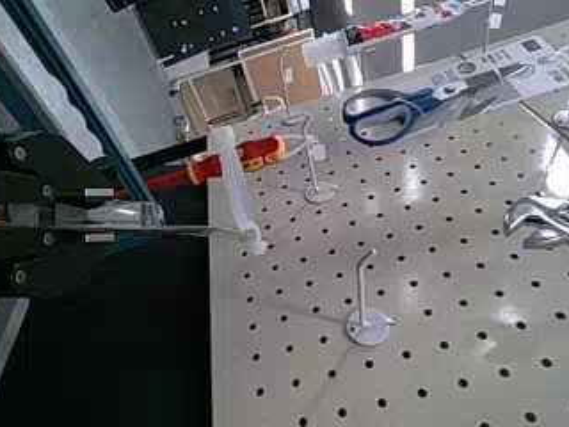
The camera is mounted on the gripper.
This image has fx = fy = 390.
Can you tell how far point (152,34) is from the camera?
about 4183 mm

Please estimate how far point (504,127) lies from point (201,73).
about 4484 mm

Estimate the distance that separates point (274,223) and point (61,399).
about 269 mm

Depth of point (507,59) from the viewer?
about 377 mm

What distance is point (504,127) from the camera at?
about 448 mm

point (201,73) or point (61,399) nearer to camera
point (61,399)

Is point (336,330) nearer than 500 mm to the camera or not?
yes

